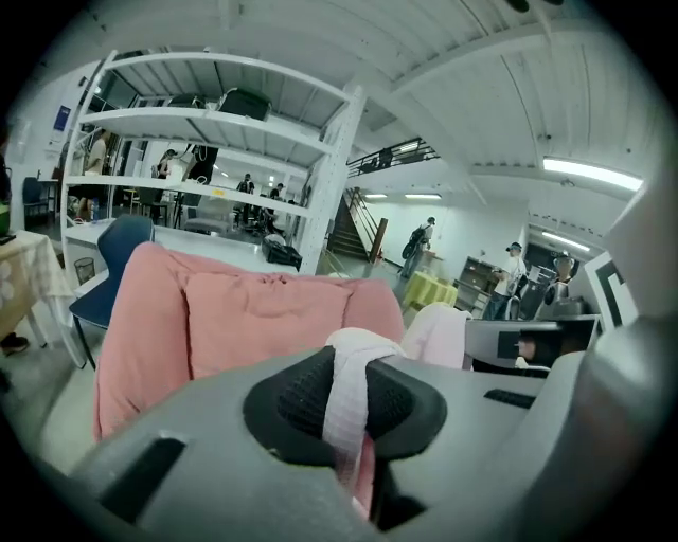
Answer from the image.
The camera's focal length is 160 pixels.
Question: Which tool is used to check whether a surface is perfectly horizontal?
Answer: A spirit level

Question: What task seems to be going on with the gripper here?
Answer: The gripper seems to be handling a piece of pale fabric or strap near a pink cushioned item.

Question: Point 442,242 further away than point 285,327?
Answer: yep

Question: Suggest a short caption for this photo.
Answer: Gripper's view of a busy workshop

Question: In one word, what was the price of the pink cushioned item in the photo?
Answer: Unknown

